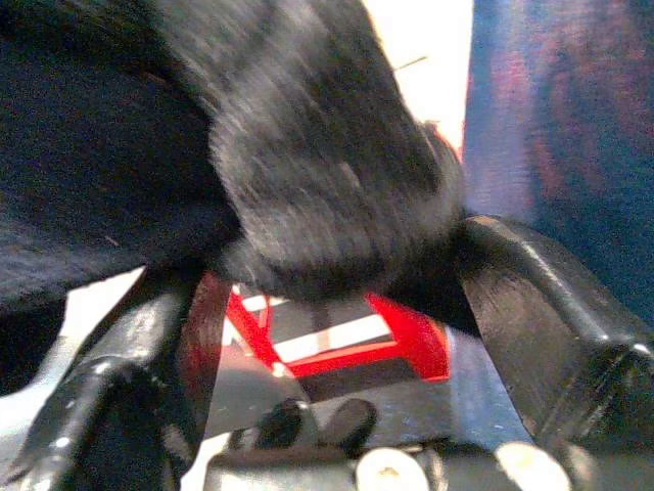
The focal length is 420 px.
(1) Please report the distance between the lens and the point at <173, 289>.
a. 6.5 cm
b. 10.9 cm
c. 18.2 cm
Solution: a
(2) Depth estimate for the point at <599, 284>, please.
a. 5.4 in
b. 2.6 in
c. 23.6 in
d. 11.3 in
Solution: b
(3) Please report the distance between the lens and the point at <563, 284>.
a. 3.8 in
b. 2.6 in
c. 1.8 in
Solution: b
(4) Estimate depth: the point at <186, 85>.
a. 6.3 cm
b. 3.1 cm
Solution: a
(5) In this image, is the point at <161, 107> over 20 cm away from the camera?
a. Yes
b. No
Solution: b
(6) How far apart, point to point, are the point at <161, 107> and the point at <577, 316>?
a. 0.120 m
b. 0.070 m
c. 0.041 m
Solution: b
